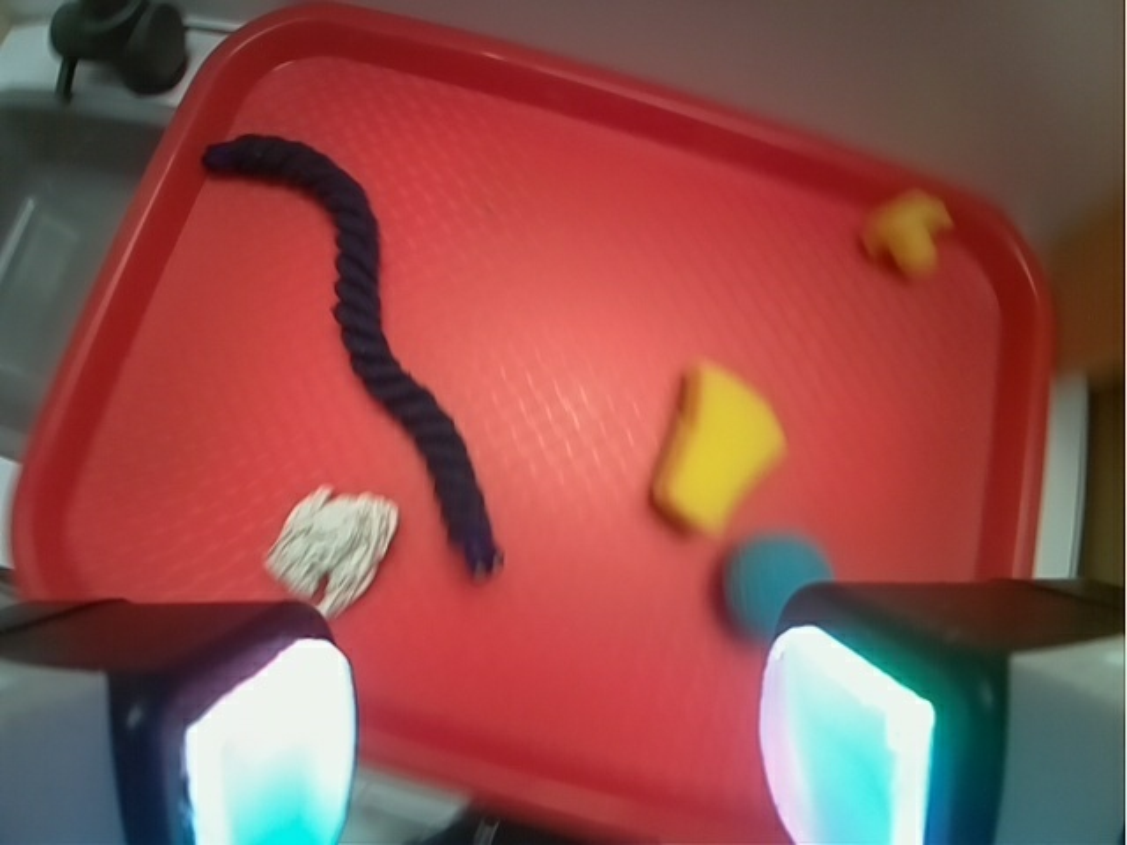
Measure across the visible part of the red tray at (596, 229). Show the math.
Physical size ≈ 32.2 cm
Opposite edges: (439, 779), (668, 91)
Apparent size = √((668 - 439)² + (779 - 91)²) = 725 px
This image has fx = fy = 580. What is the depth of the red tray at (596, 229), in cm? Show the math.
Depth = focal length × physical size / apparent size = 580 × 32.2 / 725 = 25.8 cm
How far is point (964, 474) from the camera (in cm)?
26.5
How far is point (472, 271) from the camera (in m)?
0.26
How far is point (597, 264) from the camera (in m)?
0.27
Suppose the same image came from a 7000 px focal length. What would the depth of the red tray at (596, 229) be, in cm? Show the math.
Depth = focal length × physical size / apparent size = 7000 × 32.2 / 725 = 310.9 cm
